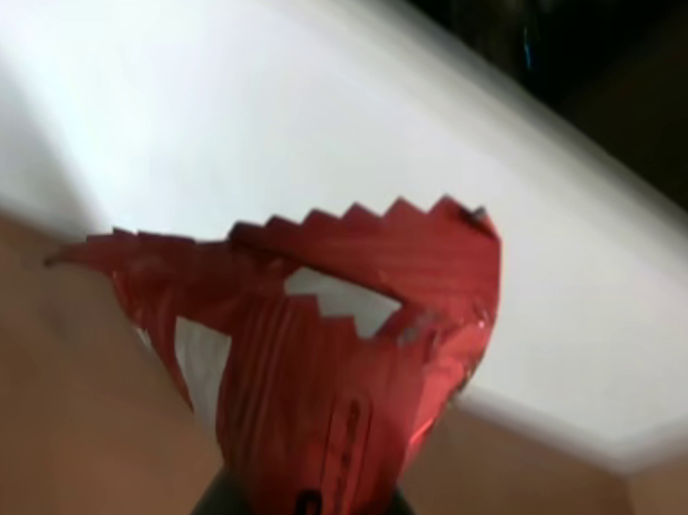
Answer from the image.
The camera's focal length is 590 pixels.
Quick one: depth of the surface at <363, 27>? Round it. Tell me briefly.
The camera is 0.43 m from the surface at <363, 27>.

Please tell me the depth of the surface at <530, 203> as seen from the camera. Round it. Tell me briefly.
0.59 m from the camera.

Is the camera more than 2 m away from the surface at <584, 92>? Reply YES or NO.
NO.

